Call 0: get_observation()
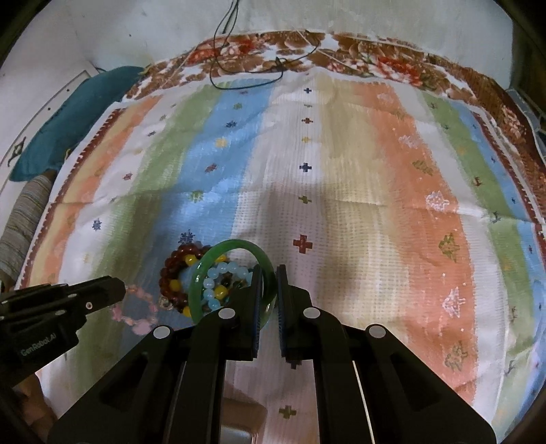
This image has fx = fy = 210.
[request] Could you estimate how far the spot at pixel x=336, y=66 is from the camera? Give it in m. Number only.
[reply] 0.443
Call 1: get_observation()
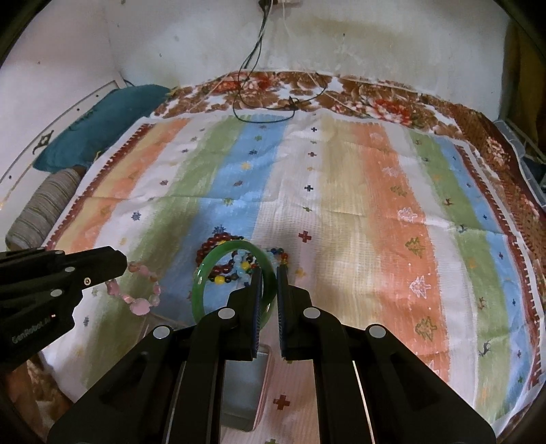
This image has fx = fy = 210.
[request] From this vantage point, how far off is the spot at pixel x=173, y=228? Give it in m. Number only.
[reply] 0.342
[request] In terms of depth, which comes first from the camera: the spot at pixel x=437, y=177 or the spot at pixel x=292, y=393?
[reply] spot at pixel x=292, y=393
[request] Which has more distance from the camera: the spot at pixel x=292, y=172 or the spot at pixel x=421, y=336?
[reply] spot at pixel x=292, y=172
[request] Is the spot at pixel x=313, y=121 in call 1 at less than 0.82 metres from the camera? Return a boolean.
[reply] True
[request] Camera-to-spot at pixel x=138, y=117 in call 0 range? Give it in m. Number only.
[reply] 0.440
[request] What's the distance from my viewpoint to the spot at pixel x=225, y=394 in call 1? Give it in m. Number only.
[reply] 0.177
